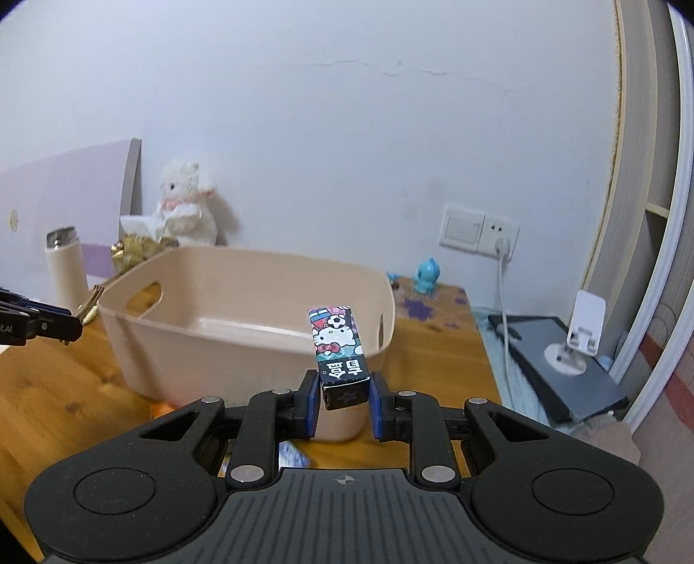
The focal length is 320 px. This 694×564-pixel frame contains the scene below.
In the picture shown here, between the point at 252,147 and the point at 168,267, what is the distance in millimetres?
400

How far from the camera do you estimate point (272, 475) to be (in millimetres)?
58

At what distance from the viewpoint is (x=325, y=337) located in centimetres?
15.1

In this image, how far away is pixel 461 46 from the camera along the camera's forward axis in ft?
1.590

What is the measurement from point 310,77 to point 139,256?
0.518 meters

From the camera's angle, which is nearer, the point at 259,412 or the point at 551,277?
the point at 259,412

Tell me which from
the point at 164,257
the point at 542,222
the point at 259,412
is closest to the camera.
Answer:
the point at 259,412

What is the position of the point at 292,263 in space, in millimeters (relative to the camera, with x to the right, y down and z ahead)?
(-68, -53, 423)

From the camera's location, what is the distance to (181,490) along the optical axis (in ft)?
0.158

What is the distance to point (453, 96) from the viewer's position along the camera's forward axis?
54.2 cm

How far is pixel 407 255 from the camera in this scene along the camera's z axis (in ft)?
2.339

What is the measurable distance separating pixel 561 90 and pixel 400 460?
77.6cm

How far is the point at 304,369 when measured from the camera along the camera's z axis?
242 mm

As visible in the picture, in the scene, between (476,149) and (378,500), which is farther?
(476,149)

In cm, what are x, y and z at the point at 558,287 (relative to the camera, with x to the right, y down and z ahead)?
(53.0, -4.0, 67.7)

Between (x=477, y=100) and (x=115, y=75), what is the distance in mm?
974

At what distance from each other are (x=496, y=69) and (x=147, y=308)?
2.706 feet

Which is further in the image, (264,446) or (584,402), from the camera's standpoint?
(584,402)

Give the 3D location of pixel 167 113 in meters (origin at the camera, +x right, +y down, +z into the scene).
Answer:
(-0.452, -0.487, 0.633)

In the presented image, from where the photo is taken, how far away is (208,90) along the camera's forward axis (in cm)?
59.9

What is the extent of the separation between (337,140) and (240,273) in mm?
381

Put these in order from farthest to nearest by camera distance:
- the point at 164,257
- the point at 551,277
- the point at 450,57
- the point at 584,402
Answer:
the point at 551,277 > the point at 450,57 > the point at 584,402 > the point at 164,257

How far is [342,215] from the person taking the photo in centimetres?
69.7
